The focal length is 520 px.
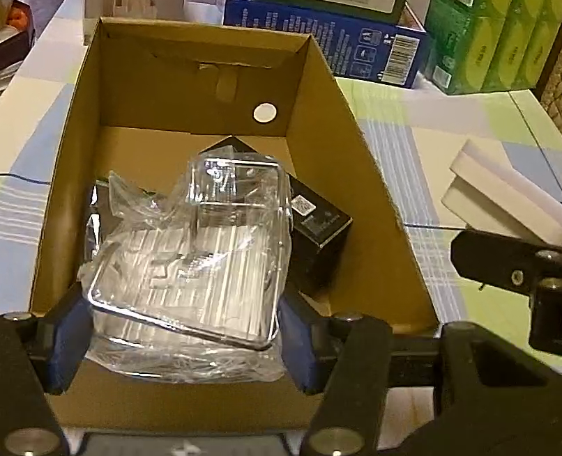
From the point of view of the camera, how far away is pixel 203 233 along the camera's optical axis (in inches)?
6.04

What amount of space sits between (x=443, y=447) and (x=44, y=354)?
75 millimetres

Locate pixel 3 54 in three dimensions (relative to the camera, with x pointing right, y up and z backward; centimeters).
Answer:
(-62.8, 39.2, -101.7)

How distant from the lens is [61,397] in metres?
0.27

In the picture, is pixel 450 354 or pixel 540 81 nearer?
pixel 450 354

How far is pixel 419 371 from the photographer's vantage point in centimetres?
9.9

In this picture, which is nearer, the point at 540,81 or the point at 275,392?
the point at 275,392

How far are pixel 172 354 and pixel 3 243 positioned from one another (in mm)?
332

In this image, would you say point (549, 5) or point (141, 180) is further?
point (549, 5)

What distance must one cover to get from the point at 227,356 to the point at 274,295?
0.073 ft

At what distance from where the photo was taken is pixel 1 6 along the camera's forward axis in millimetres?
997

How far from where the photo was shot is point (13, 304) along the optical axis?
360 millimetres

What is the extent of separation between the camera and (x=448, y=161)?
62.3cm

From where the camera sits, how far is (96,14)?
60.3 cm

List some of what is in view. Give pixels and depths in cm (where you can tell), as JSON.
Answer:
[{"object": "plastic-wrapped clear tray", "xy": [191, 276]}, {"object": "black carton", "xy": [314, 225], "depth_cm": 37.8}, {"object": "open cardboard box", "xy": [199, 60], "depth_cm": 48.6}]

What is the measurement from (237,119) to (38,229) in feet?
0.79

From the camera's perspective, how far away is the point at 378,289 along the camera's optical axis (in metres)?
0.34

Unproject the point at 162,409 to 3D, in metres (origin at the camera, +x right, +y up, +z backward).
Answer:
(-0.067, -0.110, -0.293)
